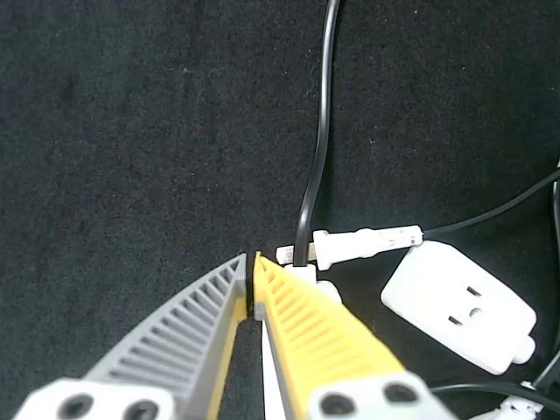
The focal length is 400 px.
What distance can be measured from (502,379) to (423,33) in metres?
0.141

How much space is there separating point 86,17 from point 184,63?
47mm

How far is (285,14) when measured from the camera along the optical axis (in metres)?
0.167

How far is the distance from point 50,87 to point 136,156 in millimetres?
47

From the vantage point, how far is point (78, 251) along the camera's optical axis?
16.3 centimetres

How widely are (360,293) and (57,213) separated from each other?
0.417ft

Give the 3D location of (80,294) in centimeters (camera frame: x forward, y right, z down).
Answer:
(16.1, -7.7, 3.6)

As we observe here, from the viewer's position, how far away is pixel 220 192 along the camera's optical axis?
0.534 feet

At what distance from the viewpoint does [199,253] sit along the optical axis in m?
0.161

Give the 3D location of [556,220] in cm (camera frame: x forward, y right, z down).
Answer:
(15.7, 11.2, 0.6)

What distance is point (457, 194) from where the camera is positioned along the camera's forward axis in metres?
0.160

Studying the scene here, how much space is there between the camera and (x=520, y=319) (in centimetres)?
13.9

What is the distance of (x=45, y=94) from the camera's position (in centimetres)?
16.8

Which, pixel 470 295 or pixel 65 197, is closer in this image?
pixel 470 295

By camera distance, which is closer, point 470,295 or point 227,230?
point 470,295

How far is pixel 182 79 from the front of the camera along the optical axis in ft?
0.546

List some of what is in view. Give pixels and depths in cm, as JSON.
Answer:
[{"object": "white outlet socket", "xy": [460, 315], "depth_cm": 13.5}]
